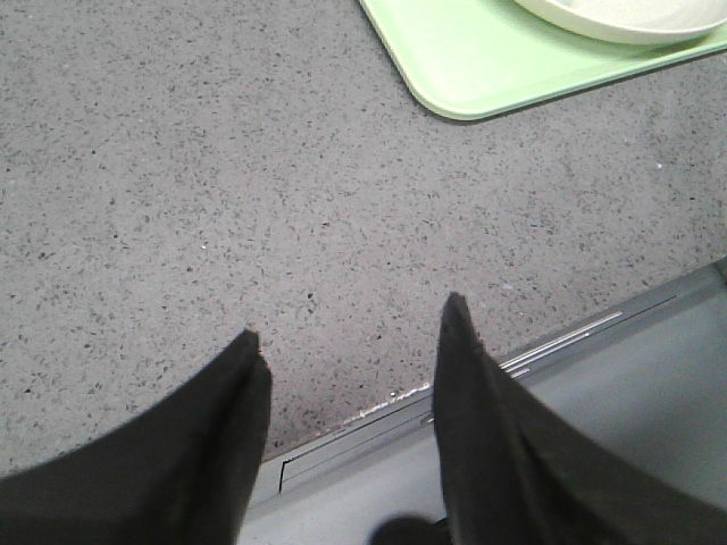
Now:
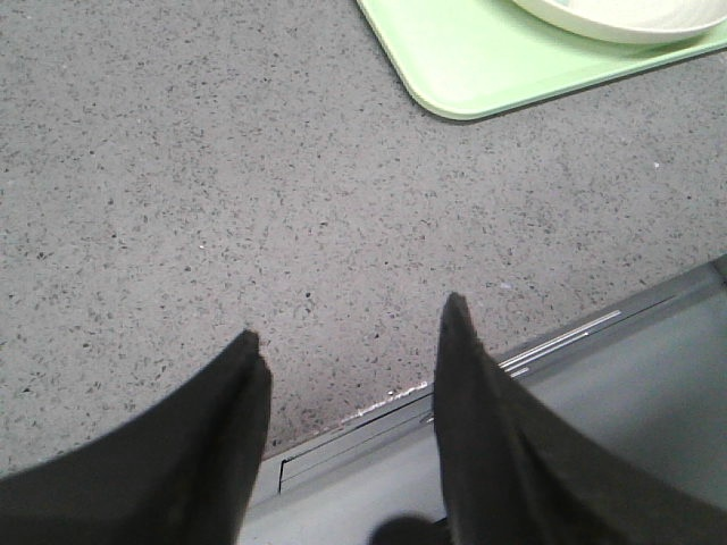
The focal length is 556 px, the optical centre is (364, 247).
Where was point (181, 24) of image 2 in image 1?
[183, 23]
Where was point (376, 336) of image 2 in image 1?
[378, 337]
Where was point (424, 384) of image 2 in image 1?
[426, 385]
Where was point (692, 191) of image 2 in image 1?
[695, 192]
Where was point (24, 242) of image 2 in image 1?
[25, 242]
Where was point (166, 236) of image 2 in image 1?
[168, 236]
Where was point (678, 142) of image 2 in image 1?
[681, 143]
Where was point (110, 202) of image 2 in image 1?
[112, 202]
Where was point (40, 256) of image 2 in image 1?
[41, 256]
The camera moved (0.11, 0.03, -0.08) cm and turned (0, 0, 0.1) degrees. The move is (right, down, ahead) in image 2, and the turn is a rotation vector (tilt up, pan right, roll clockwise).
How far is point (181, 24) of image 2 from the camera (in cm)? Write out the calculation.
Same point in image 1: (183, 23)
Lens distortion: small
With the camera's turn undone = (183, 23) rotated by (0, 0, -0.1) degrees = (183, 23)
Parallax in x = 183 - 181 = 2 px, too small to triangulate
Depth ~ 34.7 cm
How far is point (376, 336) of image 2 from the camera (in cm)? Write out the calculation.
Same point in image 1: (378, 337)
Lens distortion: small
With the camera's turn undone = (378, 337) rotated by (0, 0, -0.1) degrees = (378, 337)
Parallax in x = 378 - 376 = 2 px, too small to triangulate
Depth ~ 27.4 cm
